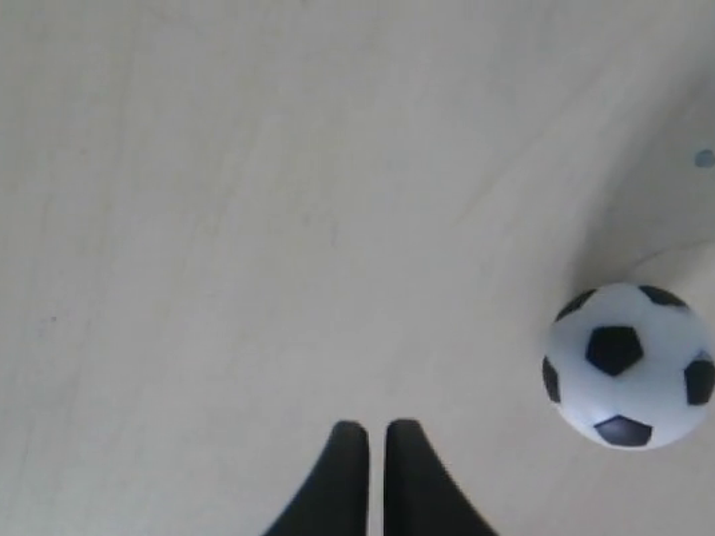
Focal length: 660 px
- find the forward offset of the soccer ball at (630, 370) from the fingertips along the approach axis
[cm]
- about 1.1cm
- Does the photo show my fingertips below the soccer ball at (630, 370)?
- yes
